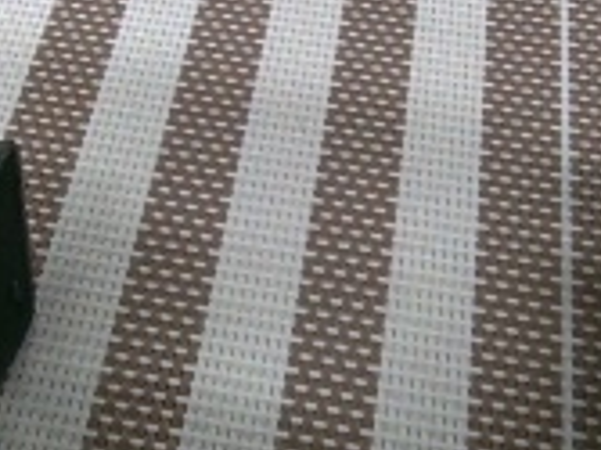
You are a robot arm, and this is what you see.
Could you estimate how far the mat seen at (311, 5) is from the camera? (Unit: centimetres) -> 12.3 centimetres
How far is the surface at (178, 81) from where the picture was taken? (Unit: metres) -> 0.116 metres
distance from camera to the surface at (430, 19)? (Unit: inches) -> 4.9 inches
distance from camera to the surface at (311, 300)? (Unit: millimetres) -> 104 millimetres
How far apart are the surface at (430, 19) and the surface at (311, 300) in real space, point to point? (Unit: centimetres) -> 5.1 centimetres
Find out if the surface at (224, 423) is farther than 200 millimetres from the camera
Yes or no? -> no
